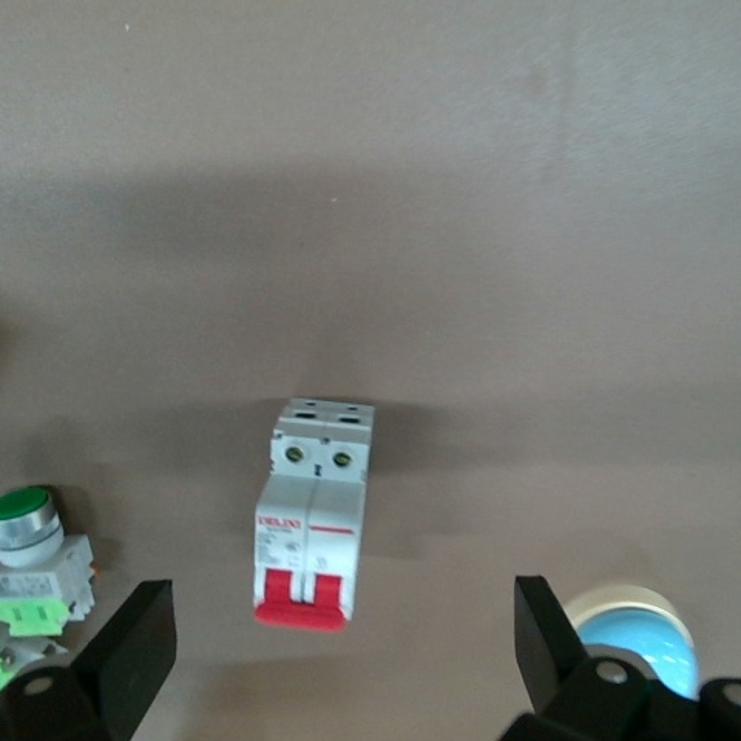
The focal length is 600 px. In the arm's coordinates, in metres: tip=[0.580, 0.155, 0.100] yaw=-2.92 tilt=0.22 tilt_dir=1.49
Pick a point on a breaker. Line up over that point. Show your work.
Breaker: pixel (312, 502)
Spot straight below the gripper: (363, 478)
Offset right in the picture ≈ -0.017 m
Offset up in the picture ≈ -0.003 m
Picture right, in the arm's axes = (cos(yaw), sin(yaw)) = (cos(-2.92), sin(-2.92)) = (-0.976, -0.220)
Picture up, in the arm's axes = (-sin(yaw), cos(yaw)) = (0.220, -0.976)
Move = offset right × picture right + offset up × picture up = -0.017 × (-0.976, -0.220) + (-0.003) × (0.220, -0.976) = (0.016, 0.007) m
Target = tip + move = (0.580, 0.155) + (0.016, 0.007) = (0.596, 0.162) m
Length of the move = √(0.016² + 0.007²) = 0.017 m
Lined up before the move (within 0.02 m)? 0.017 < 0.02, so yes
